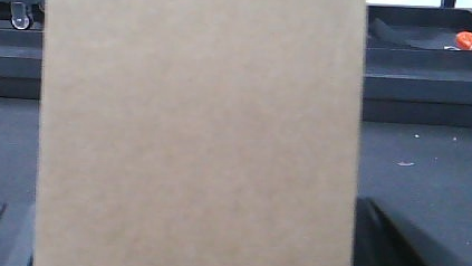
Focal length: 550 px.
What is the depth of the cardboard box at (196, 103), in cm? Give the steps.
Physical span ≈ 4.9 cm
Edge pixels: (42, 96), (360, 111)
Span in pixels = √((360 - 42)² + (111 - 96)²) = 318 px
Distance from the camera = focal length × physical span / span in pixels = 550 × 4.9 / 318 = 8.5 cm
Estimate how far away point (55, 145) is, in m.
0.084
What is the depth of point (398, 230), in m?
0.093
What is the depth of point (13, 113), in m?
0.932
